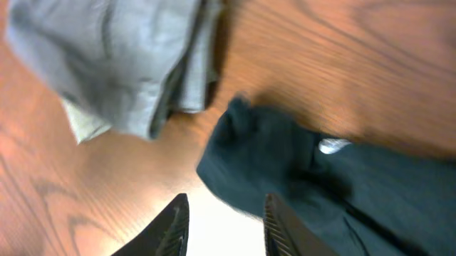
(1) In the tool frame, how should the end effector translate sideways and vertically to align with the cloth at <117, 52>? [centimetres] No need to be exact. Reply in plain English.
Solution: To center the cloth at <117, 52> on the tool axis, the gripper moves 14 cm to the left and 4 cm up.
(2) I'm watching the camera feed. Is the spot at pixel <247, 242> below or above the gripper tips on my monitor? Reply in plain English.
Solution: The spot at pixel <247, 242> appears below the gripper tips in the photo.
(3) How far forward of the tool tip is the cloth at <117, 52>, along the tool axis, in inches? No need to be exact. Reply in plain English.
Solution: For the fingertips to be even with the cloth at <117, 52>, the arm must advance 9 in.
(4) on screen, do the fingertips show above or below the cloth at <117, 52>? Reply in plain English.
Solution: The fingertips appear below the cloth at <117, 52> in the shot.
